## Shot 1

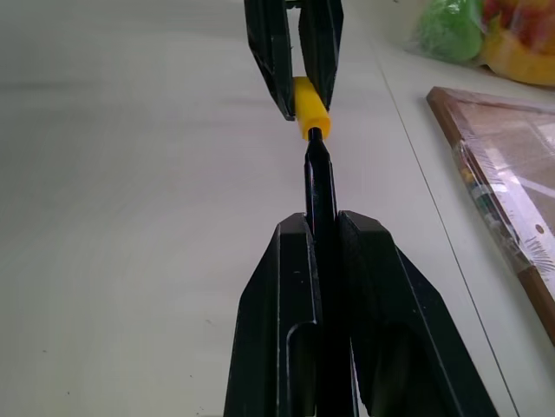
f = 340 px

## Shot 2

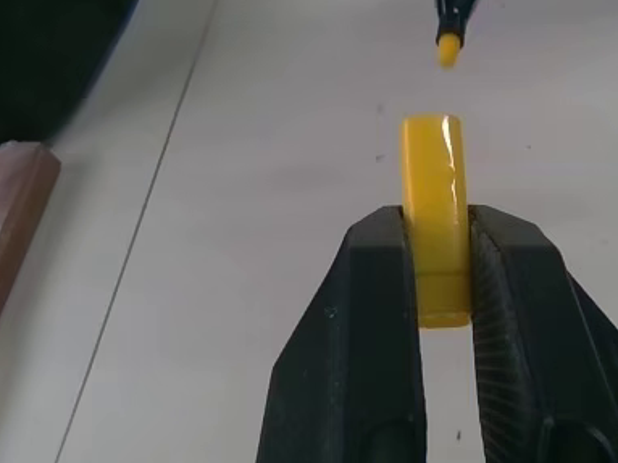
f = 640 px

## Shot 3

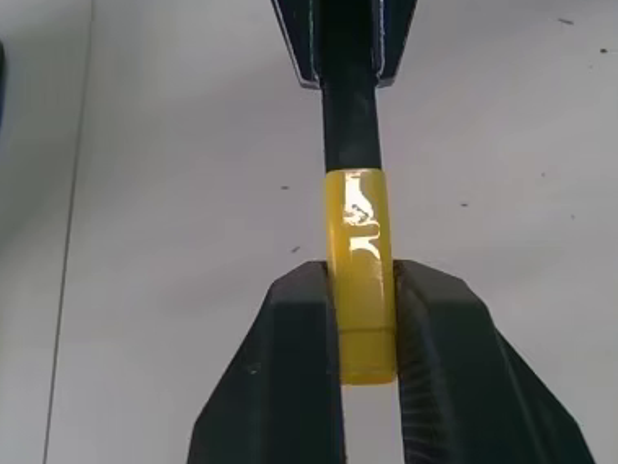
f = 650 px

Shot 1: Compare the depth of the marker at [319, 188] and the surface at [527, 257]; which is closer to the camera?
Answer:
The marker at [319, 188]
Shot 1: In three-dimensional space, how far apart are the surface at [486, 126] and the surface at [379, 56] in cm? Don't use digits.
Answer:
Sixteen centimetres
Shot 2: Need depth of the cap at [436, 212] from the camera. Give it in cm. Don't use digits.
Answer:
Nine centimetres
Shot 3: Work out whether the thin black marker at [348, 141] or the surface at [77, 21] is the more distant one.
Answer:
The surface at [77, 21]
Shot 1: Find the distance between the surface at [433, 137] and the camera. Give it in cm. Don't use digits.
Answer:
Thirty-six centimetres
